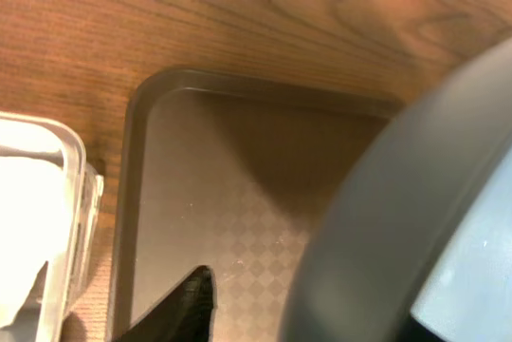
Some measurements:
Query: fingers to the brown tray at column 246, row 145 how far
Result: 19.6 centimetres
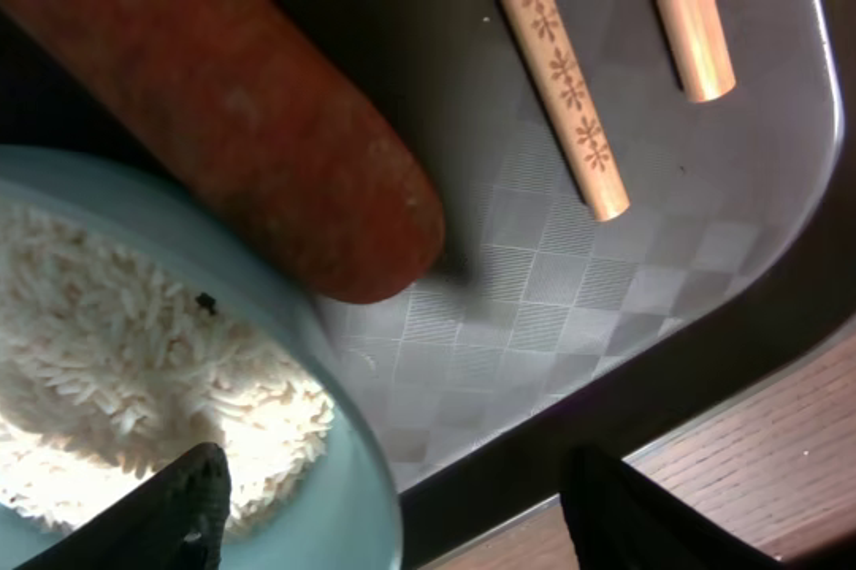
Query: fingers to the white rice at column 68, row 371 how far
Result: 6.2 centimetres
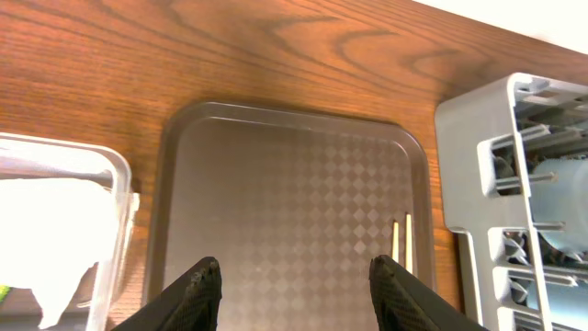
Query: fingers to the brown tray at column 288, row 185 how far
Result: 22.1 centimetres
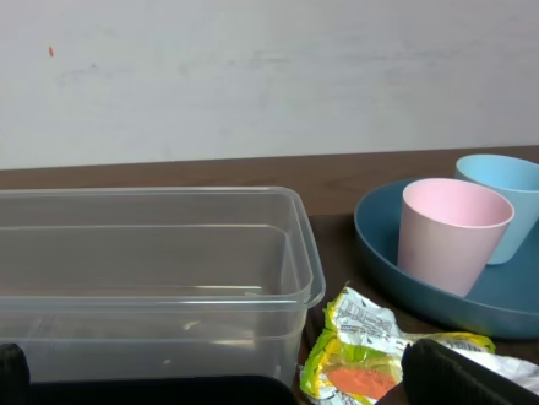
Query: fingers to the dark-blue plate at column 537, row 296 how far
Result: 35.5 centimetres
